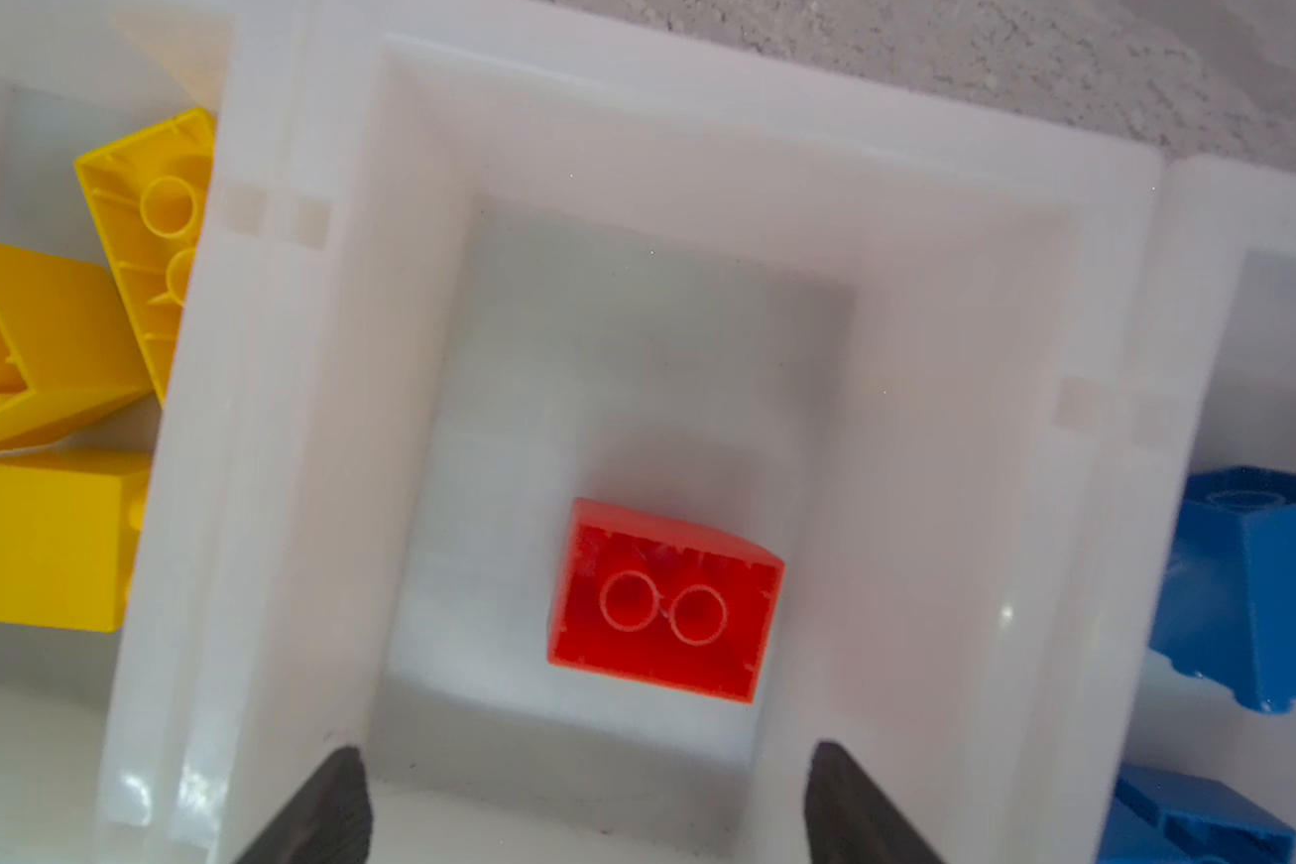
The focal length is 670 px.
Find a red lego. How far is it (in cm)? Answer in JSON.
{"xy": [665, 597], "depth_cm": 14.3}
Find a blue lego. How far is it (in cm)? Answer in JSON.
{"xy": [1280, 601], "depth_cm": 13.7}
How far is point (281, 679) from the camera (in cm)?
10.3
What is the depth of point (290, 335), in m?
0.094
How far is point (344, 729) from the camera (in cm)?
15.1
